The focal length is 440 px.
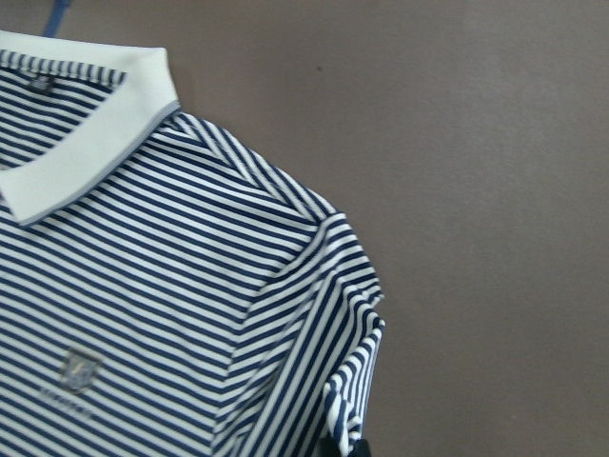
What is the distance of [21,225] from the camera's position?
0.806ft

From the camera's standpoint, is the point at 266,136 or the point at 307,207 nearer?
the point at 307,207

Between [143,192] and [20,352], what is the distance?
0.109 meters

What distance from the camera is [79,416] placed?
0.226 m

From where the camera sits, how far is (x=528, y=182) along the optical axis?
23.5 centimetres

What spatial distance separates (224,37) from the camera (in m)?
0.277

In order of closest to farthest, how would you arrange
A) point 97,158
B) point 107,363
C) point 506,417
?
point 506,417 → point 107,363 → point 97,158

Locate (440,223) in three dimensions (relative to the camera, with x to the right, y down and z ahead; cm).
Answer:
(7.2, -0.2, 23.4)

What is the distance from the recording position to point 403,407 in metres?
0.214

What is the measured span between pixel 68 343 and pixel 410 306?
18.4cm

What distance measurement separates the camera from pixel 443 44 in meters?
0.260

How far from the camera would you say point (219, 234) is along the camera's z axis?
9.53 inches

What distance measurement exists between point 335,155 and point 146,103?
0.377ft

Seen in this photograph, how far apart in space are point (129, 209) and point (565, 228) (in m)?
0.237

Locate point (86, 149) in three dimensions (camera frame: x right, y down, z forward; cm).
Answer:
(-12.9, -4.5, 25.9)

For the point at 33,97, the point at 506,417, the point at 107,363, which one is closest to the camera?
the point at 506,417

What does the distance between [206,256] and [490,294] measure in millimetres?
150

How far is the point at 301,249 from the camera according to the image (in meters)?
0.230

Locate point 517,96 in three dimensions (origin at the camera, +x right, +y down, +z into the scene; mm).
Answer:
(119, -73, 247)

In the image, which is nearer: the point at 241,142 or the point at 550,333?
the point at 550,333

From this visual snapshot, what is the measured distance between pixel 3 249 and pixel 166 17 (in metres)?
0.174

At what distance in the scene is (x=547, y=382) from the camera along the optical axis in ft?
0.690

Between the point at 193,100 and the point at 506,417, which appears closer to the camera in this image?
the point at 506,417
